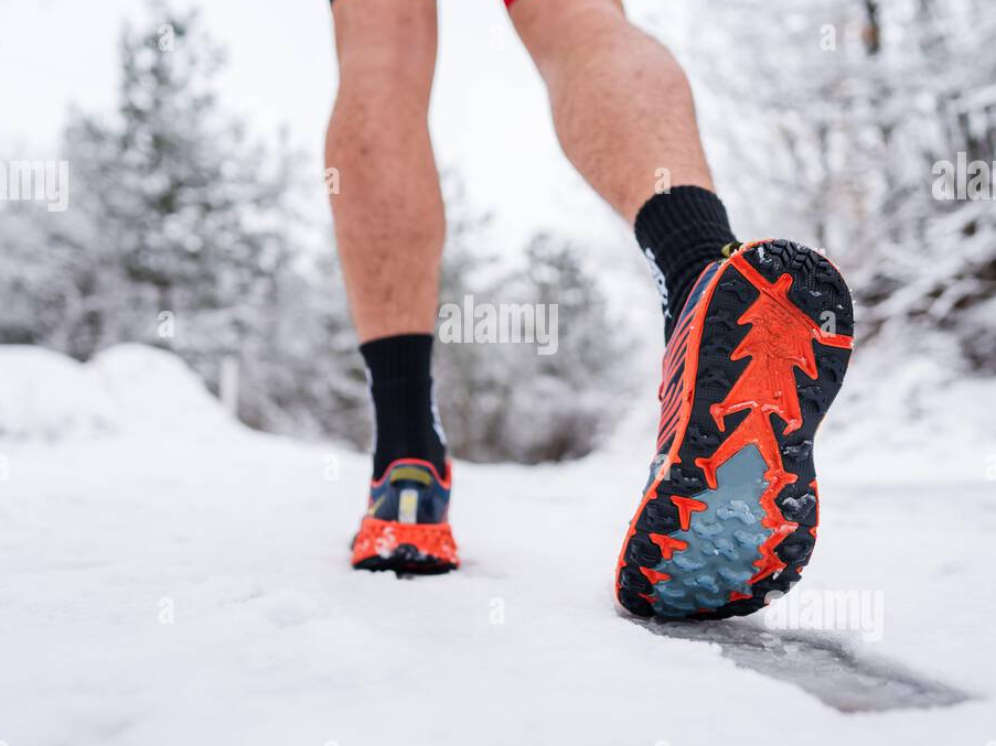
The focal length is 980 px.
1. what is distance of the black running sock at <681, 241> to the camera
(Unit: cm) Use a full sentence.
The distance from the camera to the black running sock at <681, 241> is 71.9 cm.
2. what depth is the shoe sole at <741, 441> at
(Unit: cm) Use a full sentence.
The depth at the shoe sole at <741, 441> is 64.6 cm.
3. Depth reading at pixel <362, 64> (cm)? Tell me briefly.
The distance between the lens and pixel <362, 64> is 91.4 cm.
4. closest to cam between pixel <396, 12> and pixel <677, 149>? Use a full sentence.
From the camera's viewpoint, the closer of pixel <396, 12> and pixel <677, 149> is pixel <677, 149>.
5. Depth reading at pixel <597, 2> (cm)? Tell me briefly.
From the lens, pixel <597, 2> is about 86.6 cm away.
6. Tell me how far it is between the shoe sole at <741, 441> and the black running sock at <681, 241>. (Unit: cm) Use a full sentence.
Between the shoe sole at <741, 441> and the black running sock at <681, 241>, the distance is 16.2 cm.
